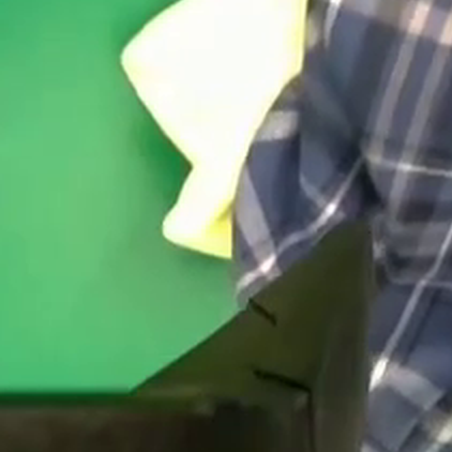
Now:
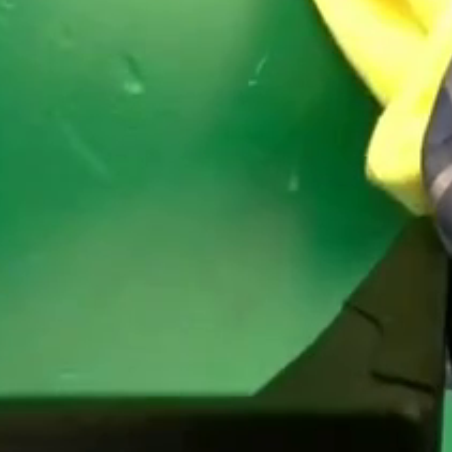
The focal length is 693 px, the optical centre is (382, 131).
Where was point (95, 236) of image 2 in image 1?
out of view
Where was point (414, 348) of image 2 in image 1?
on the gripper
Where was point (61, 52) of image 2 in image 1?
out of view
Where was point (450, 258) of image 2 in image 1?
on the gripper
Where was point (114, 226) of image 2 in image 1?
out of view
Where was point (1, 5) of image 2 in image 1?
out of view
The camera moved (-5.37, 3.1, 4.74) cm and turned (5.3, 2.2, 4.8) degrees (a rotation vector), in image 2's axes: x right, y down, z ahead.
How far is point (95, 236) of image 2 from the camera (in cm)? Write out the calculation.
In image 1: out of view, so can't triangulate
Estimated depth ≈ 10.5 cm
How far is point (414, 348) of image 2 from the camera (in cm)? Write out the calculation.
In image 1: it moves with the camera, so can't triangulate
Estimated depth ≈ 6.2 cm
